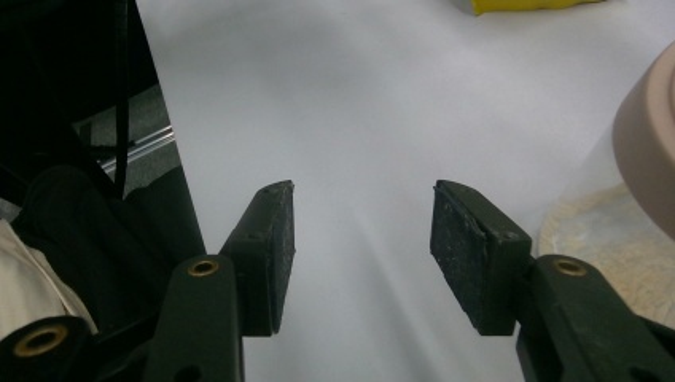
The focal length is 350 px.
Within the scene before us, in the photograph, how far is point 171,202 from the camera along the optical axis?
0.879ft

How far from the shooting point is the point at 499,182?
17.9 cm

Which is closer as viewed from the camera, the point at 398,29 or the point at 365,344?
the point at 365,344

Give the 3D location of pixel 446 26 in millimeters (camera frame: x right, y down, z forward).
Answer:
(79, -119, 249)

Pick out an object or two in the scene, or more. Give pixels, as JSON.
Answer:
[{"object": "jar", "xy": [629, 198]}]

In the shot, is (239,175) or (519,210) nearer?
(519,210)

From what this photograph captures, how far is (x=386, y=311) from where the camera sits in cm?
15.9

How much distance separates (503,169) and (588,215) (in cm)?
4.3

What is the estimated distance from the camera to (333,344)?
0.156 metres

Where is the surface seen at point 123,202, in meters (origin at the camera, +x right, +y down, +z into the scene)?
(-0.171, 0.010, 0.275)

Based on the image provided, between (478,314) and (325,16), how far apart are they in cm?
27.2

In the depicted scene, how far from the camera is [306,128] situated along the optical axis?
0.227 m

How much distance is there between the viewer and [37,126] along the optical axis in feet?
1.009

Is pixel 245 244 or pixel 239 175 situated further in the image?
pixel 239 175

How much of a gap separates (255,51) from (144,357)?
0.872 feet

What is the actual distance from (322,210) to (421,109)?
3.52 inches

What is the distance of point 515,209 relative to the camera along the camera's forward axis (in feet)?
0.558

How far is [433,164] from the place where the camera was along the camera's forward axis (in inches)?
7.60
